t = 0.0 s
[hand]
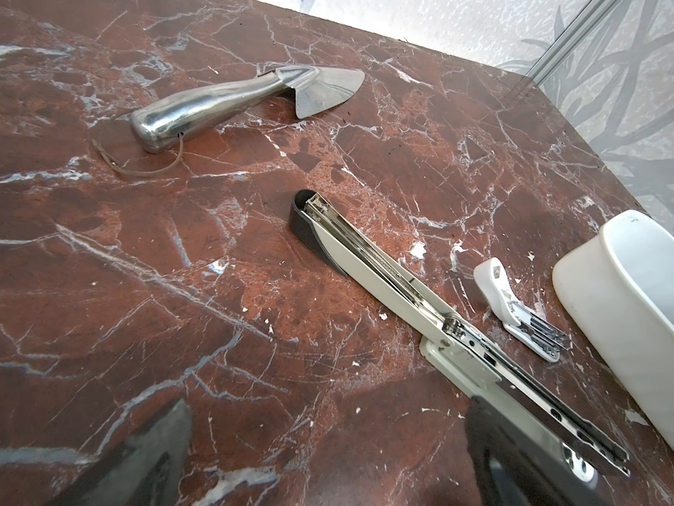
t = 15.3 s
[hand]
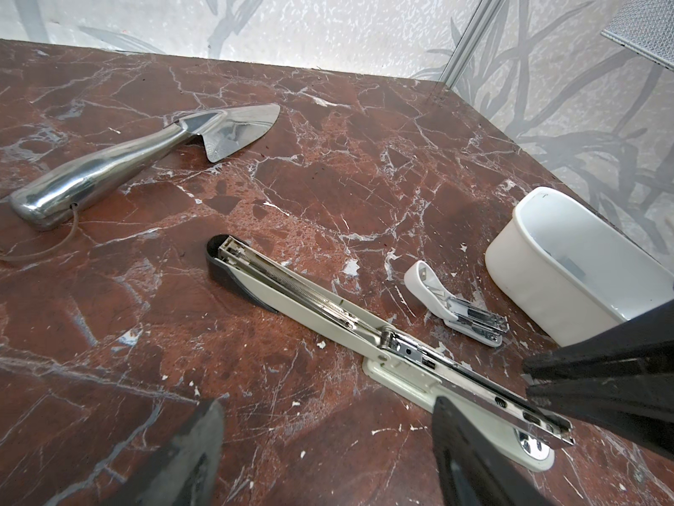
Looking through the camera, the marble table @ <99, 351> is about 16.1 centimeters away.
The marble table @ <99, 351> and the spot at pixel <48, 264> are 7.0 centimeters apart.
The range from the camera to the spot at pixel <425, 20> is 61.5 centimeters.
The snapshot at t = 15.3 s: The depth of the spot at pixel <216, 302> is 20.2 centimeters.
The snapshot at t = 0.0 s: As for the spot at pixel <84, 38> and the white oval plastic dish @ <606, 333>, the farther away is the white oval plastic dish @ <606, 333>.
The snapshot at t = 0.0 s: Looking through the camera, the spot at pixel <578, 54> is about 65.4 centimeters away.
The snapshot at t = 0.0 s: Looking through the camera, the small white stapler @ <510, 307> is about 24.5 centimeters away.
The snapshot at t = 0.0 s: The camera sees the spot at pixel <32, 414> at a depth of 12.2 centimeters.
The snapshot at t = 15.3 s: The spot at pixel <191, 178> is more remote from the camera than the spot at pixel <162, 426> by 11.0 centimeters.
